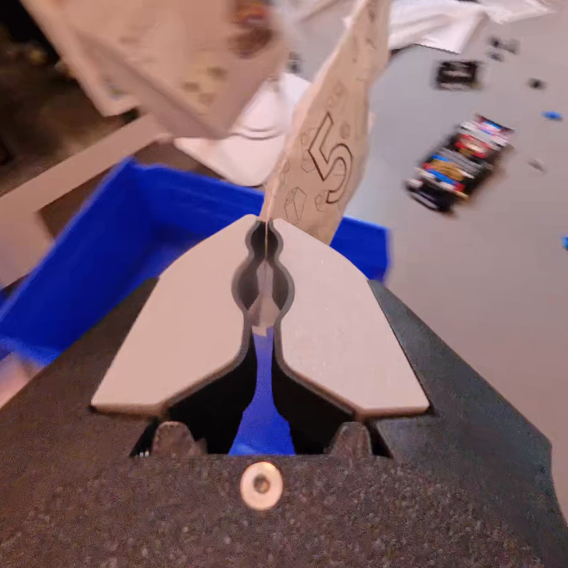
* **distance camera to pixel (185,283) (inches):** 3.6
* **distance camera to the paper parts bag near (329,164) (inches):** 6.1
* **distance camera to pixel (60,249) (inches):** 12.2
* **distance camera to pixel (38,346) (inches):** 12.4
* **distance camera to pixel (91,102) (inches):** 63.0
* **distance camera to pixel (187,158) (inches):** 18.9
